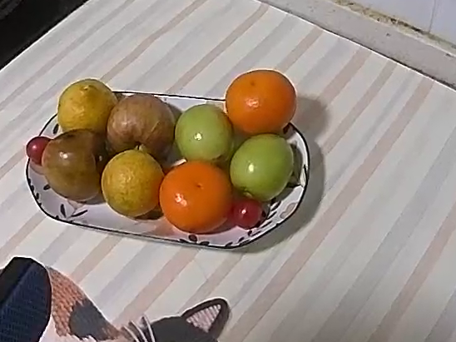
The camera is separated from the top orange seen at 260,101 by 45.2cm.
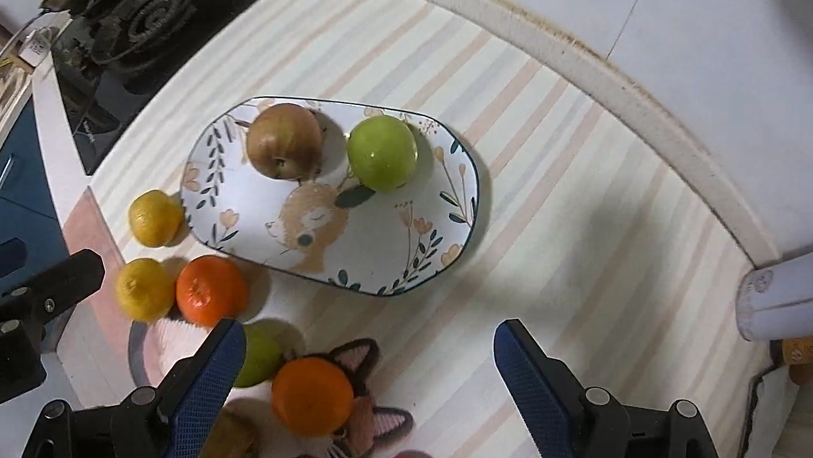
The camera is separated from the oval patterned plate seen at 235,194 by 32.6cm.
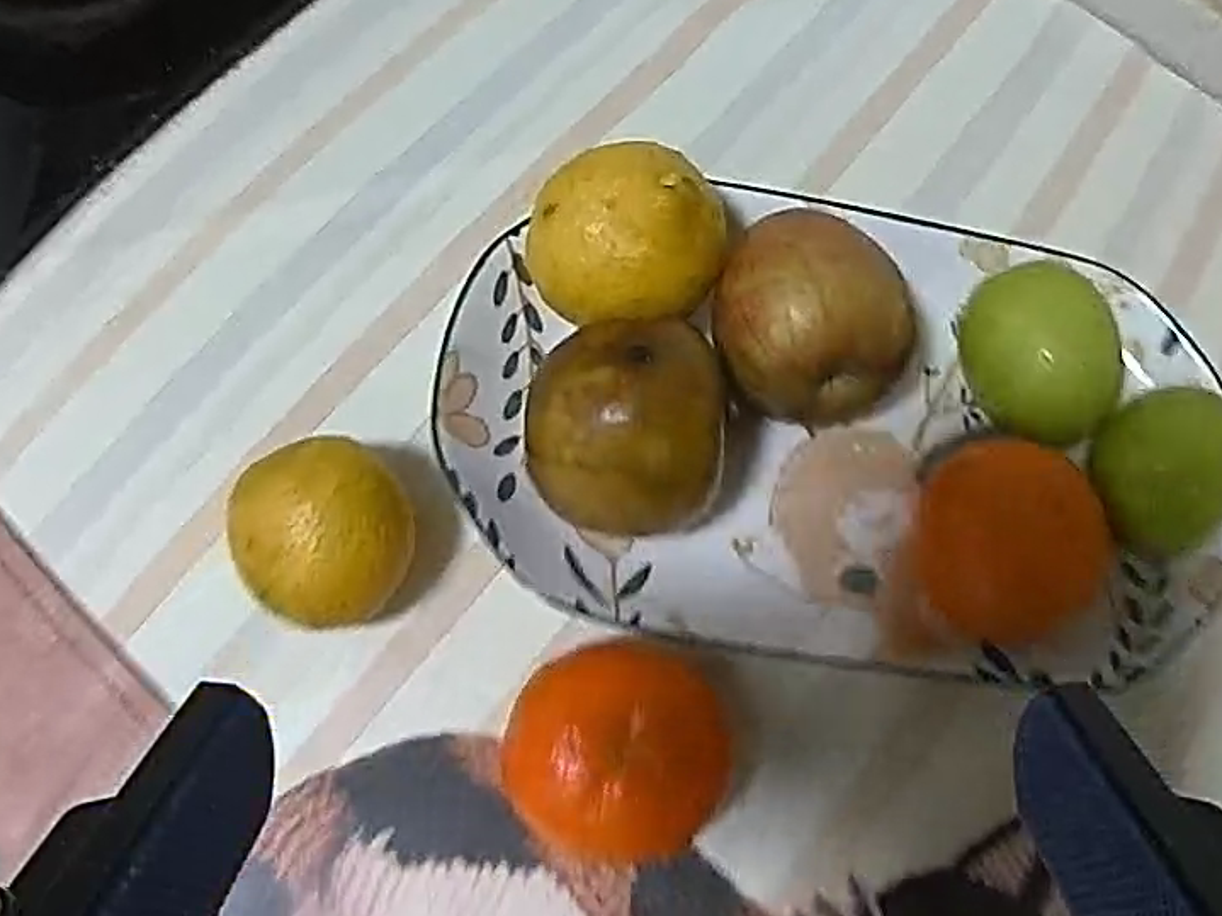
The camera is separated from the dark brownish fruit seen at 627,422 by 28.0cm.
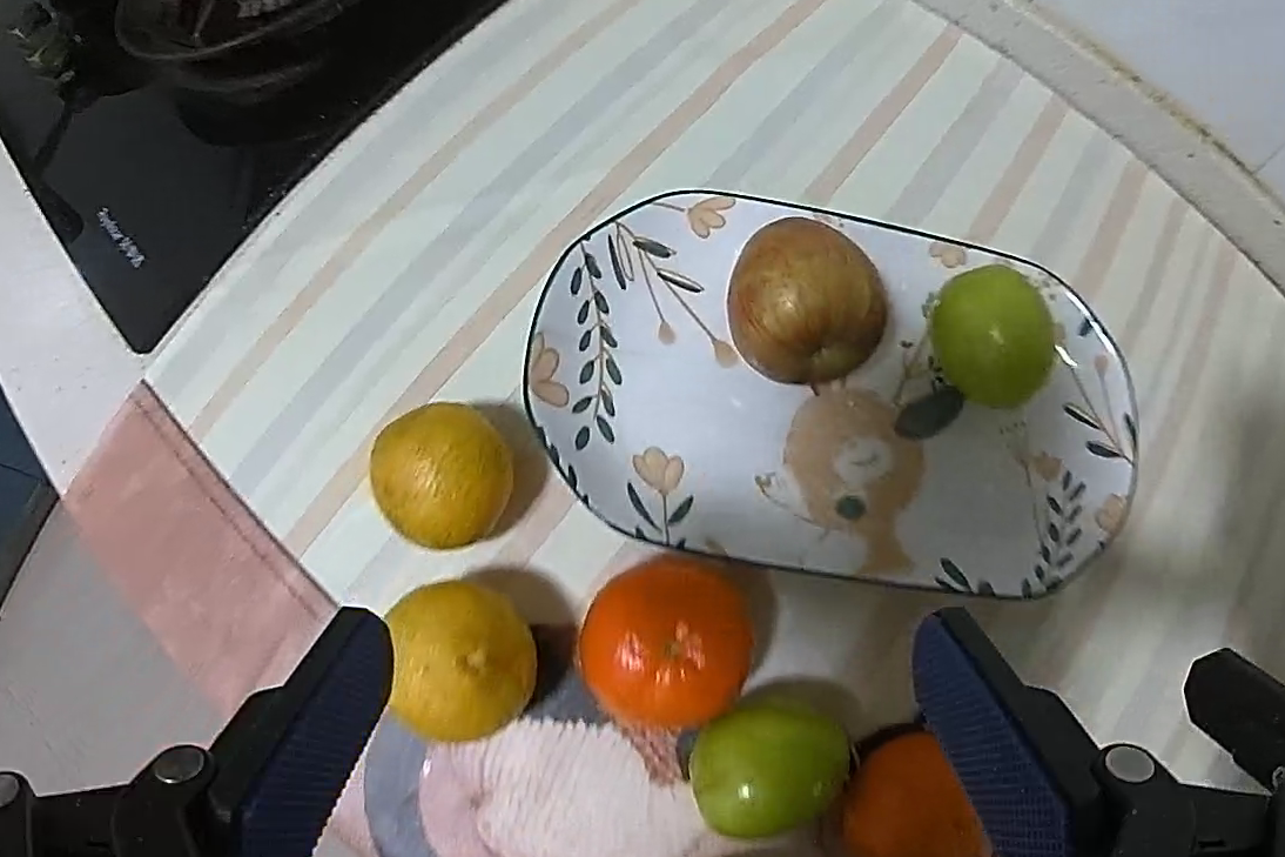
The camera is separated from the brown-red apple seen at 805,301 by 25.8cm.
